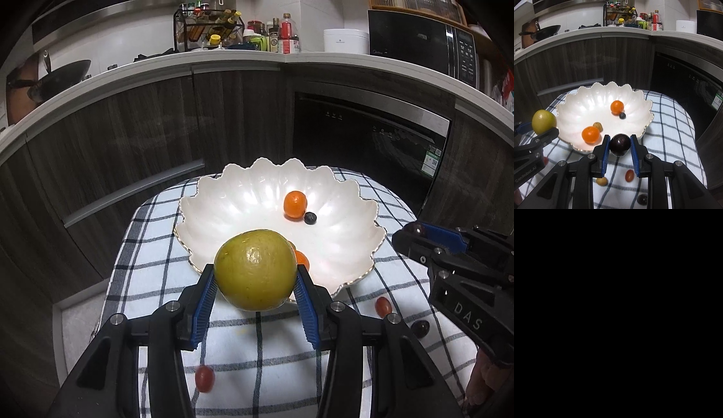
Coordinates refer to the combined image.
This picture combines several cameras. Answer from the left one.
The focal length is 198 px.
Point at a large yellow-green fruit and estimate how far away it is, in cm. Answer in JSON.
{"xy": [255, 269], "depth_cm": 9.2}
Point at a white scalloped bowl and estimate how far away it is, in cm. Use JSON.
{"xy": [225, 198], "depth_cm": 33.7}
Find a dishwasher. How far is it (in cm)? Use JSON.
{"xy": [369, 141], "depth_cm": 52.2}
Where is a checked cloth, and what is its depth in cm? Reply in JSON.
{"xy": [154, 257], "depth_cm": 27.3}
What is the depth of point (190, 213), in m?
0.275
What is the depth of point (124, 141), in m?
0.479
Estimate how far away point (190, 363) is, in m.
0.161
